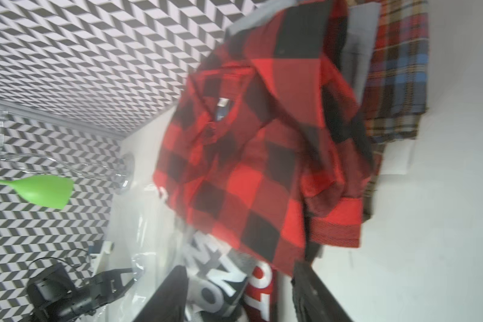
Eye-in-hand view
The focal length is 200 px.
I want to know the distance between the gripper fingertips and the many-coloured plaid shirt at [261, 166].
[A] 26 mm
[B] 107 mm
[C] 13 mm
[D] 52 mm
[B] 107 mm
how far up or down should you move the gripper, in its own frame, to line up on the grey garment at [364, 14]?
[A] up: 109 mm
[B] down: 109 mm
[A] up: 109 mm
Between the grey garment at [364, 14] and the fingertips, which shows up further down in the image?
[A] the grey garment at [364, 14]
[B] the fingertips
[B] the fingertips
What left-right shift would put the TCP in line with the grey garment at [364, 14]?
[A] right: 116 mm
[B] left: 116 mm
[A] right: 116 mm
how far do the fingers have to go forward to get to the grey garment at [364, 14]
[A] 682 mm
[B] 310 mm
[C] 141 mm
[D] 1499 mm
[C] 141 mm
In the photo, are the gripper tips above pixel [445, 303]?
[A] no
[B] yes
[B] yes
